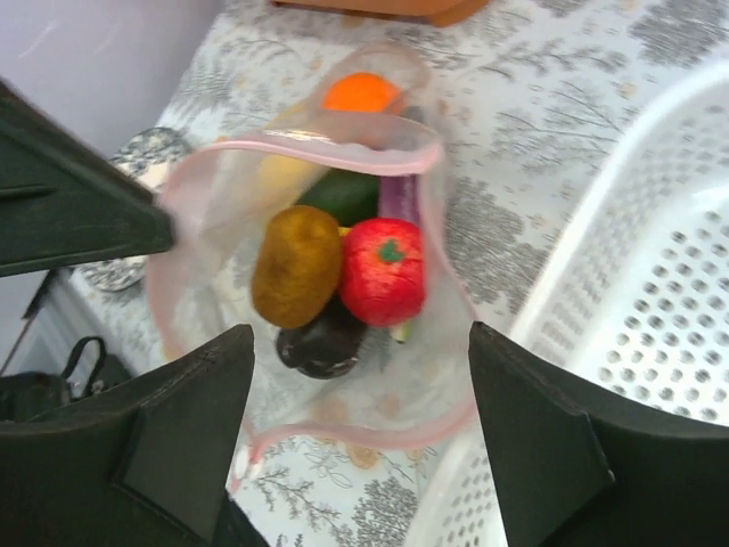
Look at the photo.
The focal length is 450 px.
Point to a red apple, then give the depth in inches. 385,271, 9.4 inches
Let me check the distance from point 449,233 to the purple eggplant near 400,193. Straight-line distance, point 449,233 to the purple eggplant near 400,193: 2.4 inches.
